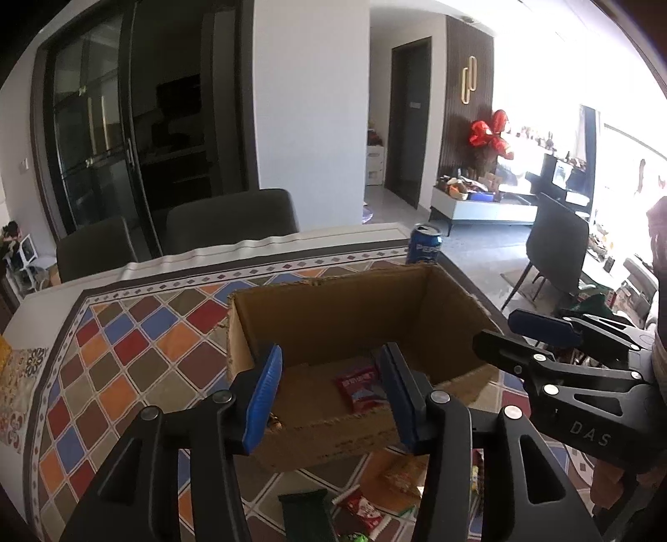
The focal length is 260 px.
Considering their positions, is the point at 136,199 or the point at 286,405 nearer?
the point at 286,405

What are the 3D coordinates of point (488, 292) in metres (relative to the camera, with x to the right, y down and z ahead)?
(1.152, 0.064, 1.615)

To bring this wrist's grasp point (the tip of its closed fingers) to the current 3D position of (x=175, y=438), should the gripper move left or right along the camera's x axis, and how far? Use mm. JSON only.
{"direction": "left", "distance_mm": 49}

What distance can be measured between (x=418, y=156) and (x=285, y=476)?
3242 mm

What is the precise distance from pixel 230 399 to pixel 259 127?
1317 millimetres

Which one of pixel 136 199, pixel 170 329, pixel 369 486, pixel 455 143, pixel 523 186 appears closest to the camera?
pixel 369 486

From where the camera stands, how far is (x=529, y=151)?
7.063 feet

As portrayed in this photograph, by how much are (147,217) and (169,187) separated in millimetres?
1893

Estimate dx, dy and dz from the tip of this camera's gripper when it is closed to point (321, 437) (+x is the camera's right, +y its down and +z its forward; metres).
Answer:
(-0.006, 0.074, 0.027)

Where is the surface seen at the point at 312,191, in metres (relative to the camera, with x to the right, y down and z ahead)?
(-0.103, -0.511, 1.361)

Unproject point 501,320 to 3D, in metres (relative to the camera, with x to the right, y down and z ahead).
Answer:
(0.324, 0.070, 0.406)

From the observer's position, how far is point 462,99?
173.3 centimetres

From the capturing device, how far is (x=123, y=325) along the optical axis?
385 mm

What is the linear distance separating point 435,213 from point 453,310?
2459 millimetres

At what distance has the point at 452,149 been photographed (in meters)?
2.100

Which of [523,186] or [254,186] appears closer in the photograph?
[254,186]

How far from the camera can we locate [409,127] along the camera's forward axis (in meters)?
2.732

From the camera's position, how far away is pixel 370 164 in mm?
3274

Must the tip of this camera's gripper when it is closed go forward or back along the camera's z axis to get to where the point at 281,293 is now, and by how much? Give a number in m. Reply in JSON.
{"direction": "forward", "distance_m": 0.122}

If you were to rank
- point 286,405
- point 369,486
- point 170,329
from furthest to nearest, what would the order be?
point 170,329
point 286,405
point 369,486

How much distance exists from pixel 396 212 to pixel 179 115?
2991mm

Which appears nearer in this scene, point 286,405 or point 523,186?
point 286,405

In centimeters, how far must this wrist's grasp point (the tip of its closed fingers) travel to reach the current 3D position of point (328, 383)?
20.9

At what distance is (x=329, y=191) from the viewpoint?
1391 mm

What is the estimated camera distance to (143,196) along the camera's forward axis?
1.145 metres

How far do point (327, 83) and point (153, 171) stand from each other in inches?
105.56

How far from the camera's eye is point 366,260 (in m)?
0.567
